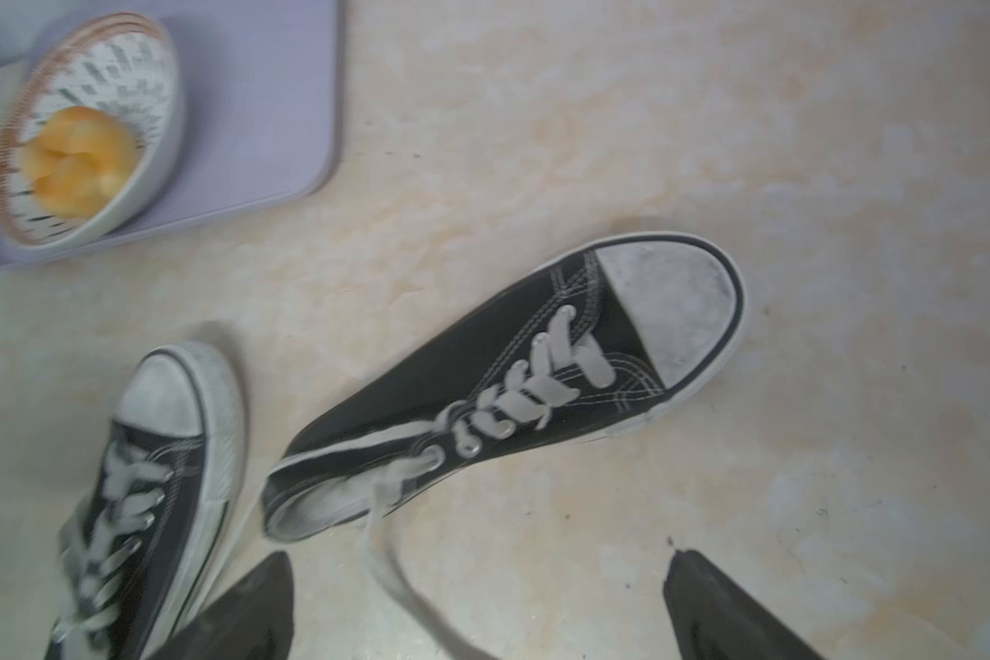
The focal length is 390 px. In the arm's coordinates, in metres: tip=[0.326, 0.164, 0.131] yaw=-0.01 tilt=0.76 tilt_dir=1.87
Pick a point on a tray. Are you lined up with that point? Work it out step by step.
Tray: pixel (254, 27)
Where the gripper would land if lowered straight down: (548, 491)
Error right in the image ≈ -0.233 m
Error up in the image ≈ 0.338 m
Image right, in the arm's axes = (cos(yaw), sin(yaw)) = (cos(-0.01), sin(-0.01)) = (1.000, -0.010)
Image up, in the arm's axes = (-sin(yaw), cos(yaw)) = (0.010, 1.000)
Move = error right * image right + error up * image up = -0.233 * (1.000, -0.010) + 0.338 * (0.010, 1.000) = (-0.230, 0.340) m
New position = tip + move = (0.326, 0.164) + (-0.230, 0.340) = (0.096, 0.504) m
Length of the move = sqrt((-0.230)^2 + 0.340^2) = 0.410 m
Lined up (within 0.02 m)? 0.410 >= 0.02, so no
